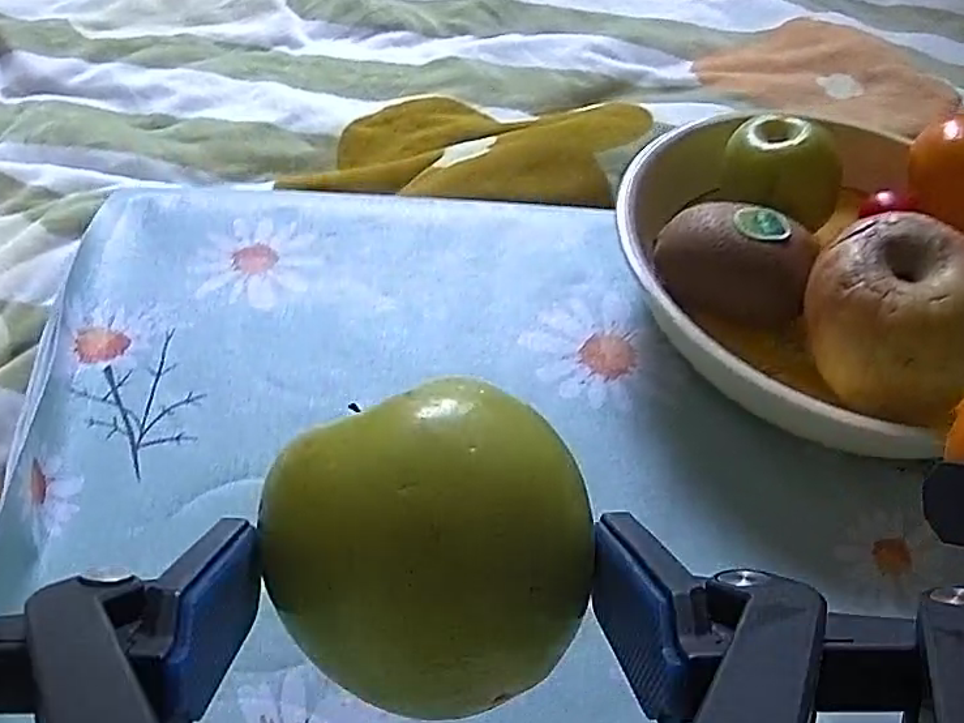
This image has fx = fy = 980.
**Question:** If a sideways scanning beam hits the green apple at (424, 529) after the brownish apple at (902, 304), is it travelling toward the left or right?
**Answer:** Left

**Question:** Were the wrist camera rolled upside down about its lens axis, would the green apple at (424, 529) show up to the left or right of the brownish apple at (902, 304)?
**Answer:** Right

**Question:** Pulled directly away from the camera, would the brownish apple at (902, 304) lead the way ahead of the green apple at (424, 529)?
**Answer:** Yes

